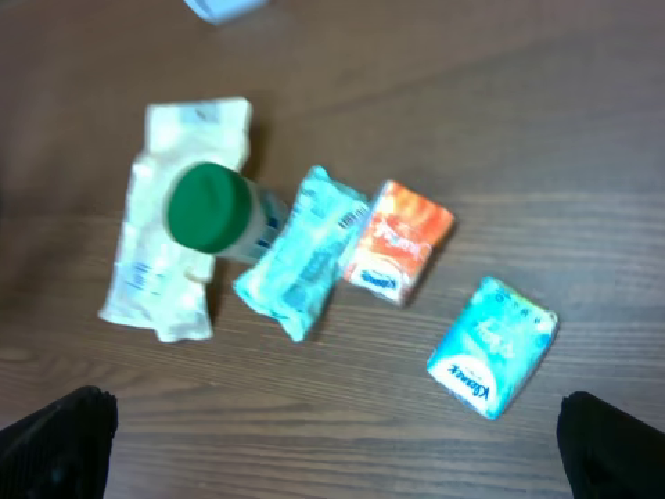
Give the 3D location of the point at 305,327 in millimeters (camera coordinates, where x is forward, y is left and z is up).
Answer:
(335, 20, -58)

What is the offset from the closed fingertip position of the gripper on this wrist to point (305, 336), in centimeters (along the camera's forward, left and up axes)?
(27.0, 2.4, -3.6)

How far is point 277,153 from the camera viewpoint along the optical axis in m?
0.414

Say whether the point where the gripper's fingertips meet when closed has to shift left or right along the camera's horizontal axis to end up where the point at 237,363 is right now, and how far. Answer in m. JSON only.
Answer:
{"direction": "left", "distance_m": 0.084}

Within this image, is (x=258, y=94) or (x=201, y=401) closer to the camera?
(x=201, y=401)

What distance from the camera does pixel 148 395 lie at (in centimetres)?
42.9

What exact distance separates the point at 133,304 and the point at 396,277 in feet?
0.878

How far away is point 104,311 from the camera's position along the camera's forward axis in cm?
47.1

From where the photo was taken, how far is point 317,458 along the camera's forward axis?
0.340 metres

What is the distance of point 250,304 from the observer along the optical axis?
1.183ft

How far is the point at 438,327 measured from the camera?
31.8cm

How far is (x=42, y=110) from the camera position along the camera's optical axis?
61.8 centimetres

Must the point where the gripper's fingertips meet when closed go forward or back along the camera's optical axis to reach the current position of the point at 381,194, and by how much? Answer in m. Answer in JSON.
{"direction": "forward", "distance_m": 0.213}

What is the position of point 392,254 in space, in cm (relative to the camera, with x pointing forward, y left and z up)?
(30.4, -4.1, -0.3)

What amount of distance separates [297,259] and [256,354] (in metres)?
0.097

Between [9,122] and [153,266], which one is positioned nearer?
[153,266]

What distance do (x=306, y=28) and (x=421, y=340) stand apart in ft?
1.019

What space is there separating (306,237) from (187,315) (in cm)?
13.4

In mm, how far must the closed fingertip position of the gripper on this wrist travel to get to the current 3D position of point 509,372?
206

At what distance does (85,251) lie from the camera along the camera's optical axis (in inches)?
20.24

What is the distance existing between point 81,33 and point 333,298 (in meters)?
0.540

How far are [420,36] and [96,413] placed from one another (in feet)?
1.219

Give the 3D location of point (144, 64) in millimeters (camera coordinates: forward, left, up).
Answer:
(534, 221, 219)

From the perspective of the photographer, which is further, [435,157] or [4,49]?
[4,49]

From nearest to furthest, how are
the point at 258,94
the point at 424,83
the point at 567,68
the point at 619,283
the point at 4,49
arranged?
the point at 619,283 → the point at 567,68 → the point at 424,83 → the point at 258,94 → the point at 4,49

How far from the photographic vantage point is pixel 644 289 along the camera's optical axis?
26.5cm

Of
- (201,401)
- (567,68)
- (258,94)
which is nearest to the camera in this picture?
(567,68)
